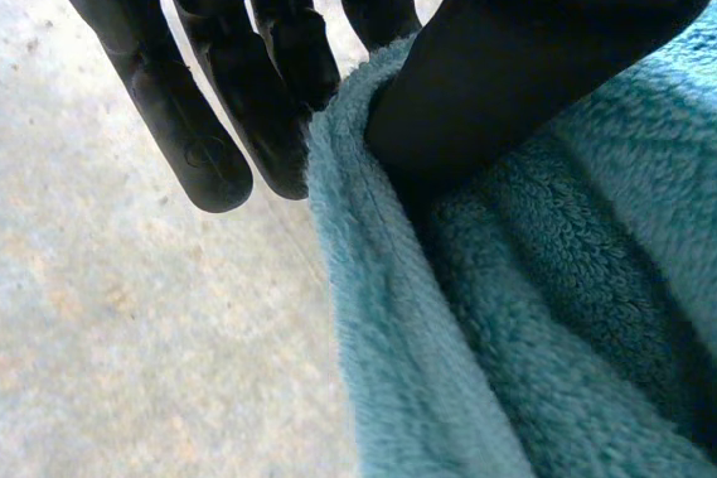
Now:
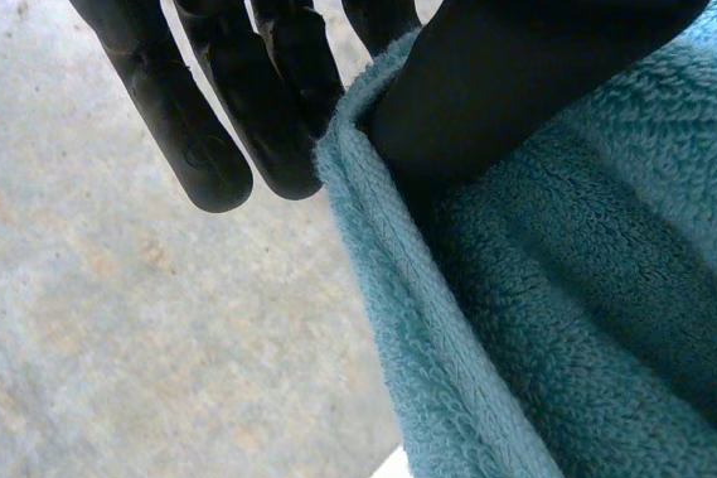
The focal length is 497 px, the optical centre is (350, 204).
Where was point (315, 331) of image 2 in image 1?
[265, 393]
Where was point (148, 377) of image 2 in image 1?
[88, 422]
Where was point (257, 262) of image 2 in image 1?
[217, 317]
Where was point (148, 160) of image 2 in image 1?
[126, 203]
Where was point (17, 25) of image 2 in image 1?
[24, 60]
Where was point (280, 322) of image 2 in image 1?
[231, 380]
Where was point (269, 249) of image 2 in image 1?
[231, 305]
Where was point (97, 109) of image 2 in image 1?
[86, 147]
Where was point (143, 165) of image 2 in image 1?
[121, 208]
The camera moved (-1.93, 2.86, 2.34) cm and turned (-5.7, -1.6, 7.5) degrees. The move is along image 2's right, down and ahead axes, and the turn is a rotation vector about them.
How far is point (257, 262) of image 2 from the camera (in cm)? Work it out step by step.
Match in image 1: (217, 317)
Lens distortion: small
Corrected for the turn = (217, 317) rotated by (5.7, 1.6, -7.5) degrees = (246, 281)
Parallax in y = 281 - 262 = 19 px
Pixels from centre = 281 - 204 = 77 px
Depth = (focal length * move down - pixels from centre * move ahead) / parallax = (497 * 2.86 - 77 * 2.34) / 19 = (1421.42 - 180.18) / 19 = 1241.24 / 19 = 65.3 cm
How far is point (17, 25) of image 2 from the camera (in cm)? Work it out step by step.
Match in image 1: (24, 60)
Lens distortion: small
Corrected for the turn = (24, 60) rotated by (5.7, 1.6, -7.5) degrees = (15, 52)
Parallax in y = 52 - 25 = 27 px
Pixels from centre = 52 - 204 = -152 px
Depth = (focal length * move down - pixels from centre * move ahead) / parallax = (497 * 2.86 - (-152) * 2.34) / 27 = (1421.42 - (-355.68)) / 27 = 1777.1 / 27 = 65.8 cm
